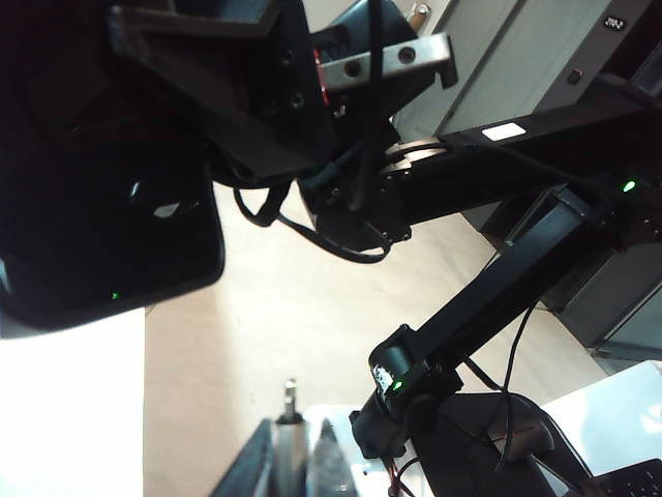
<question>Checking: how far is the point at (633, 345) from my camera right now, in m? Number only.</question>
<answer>3.00</answer>
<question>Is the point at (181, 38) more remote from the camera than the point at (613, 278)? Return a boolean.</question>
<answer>False</answer>
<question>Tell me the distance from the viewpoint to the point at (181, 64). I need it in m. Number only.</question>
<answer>0.13</answer>
